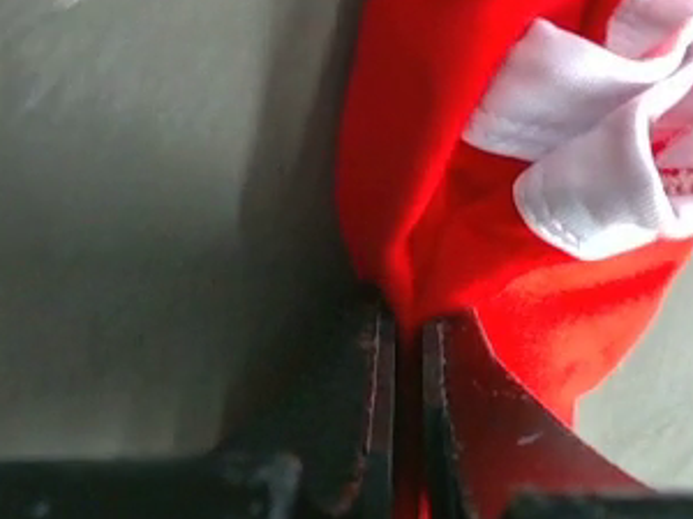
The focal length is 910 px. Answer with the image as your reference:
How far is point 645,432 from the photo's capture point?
283 millimetres

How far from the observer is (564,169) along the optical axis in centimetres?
11.7

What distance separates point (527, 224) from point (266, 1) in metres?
0.046

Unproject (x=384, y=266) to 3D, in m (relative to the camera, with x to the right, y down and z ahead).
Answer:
(0.005, 0.001, 0.126)

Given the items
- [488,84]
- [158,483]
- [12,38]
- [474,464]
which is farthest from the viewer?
[488,84]

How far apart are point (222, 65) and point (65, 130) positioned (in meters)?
0.022

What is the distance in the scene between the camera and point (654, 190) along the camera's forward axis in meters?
0.113

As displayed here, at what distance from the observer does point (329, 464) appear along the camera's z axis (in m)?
0.077

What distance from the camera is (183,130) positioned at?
0.116 m

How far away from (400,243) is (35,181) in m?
0.047

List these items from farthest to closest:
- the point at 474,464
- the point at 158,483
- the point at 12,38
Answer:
the point at 12,38 > the point at 474,464 > the point at 158,483

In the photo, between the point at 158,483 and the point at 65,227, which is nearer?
the point at 158,483

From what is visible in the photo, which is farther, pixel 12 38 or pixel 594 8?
pixel 594 8

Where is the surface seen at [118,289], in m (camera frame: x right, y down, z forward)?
(-0.029, 0.004, 0.119)

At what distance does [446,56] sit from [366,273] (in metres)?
0.035

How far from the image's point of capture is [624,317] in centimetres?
15.6

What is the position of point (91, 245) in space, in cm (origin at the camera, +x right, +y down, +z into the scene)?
(-3.1, -0.2, 11.4)

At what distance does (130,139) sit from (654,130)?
80mm

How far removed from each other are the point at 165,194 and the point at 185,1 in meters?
0.025

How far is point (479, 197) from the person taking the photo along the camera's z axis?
0.412ft

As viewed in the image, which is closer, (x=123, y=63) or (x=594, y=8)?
(x=123, y=63)

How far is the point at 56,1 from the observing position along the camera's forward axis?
98 mm

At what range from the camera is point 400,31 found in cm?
11.9
